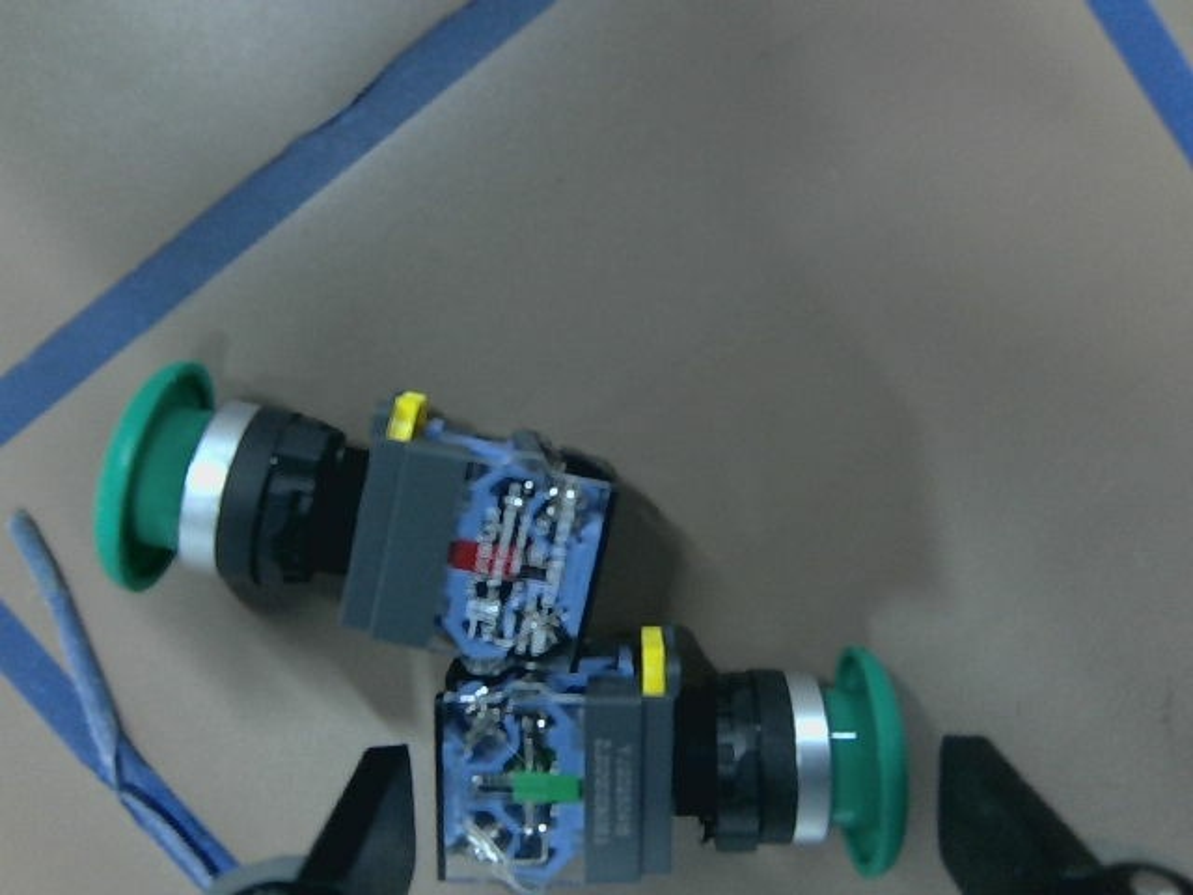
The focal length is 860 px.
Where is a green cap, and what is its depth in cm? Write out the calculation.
Location: (155, 439)
Edge pixels: (119, 584), (177, 364)
Span in the image = √((177 - 119)² + (584 - 364)²) = 228 px
Actual span ≈ 3.5 cm
Distance from the camera = focal length × actual span / span in the image = 860 × 3.5 / 228 = 13.2 cm
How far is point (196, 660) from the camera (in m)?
0.167
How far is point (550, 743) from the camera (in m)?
0.142
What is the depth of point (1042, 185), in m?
0.162
